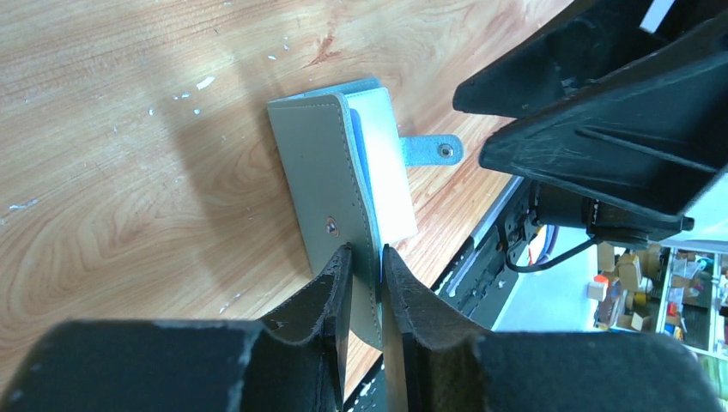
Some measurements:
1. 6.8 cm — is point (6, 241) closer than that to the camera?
nope
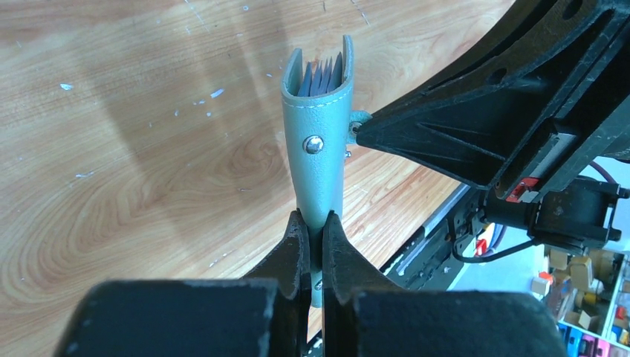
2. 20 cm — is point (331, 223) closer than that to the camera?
yep
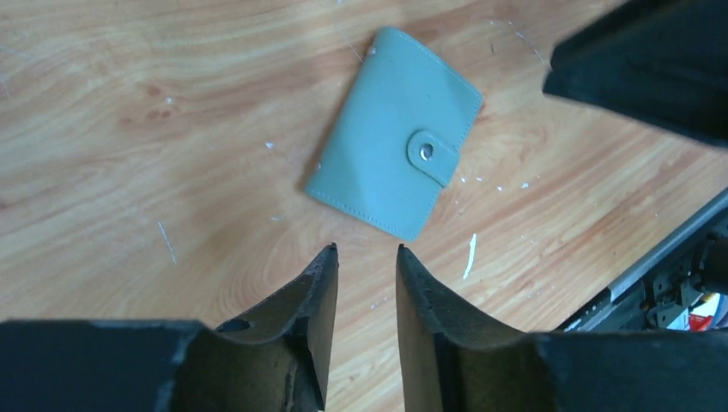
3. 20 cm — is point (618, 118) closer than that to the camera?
nope
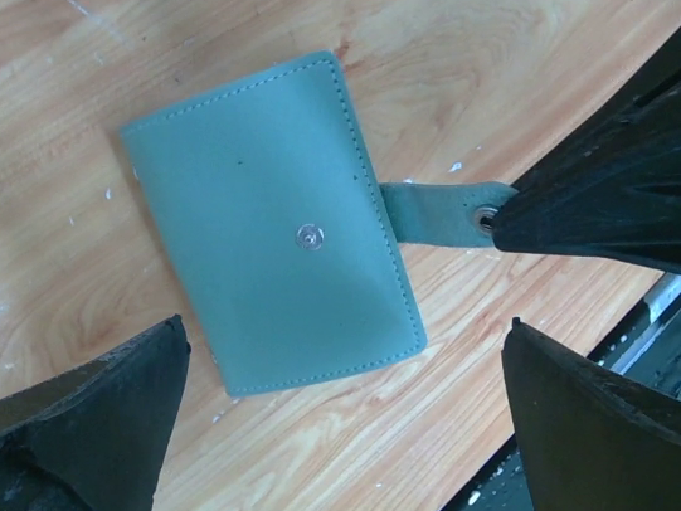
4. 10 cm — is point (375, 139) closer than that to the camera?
nope
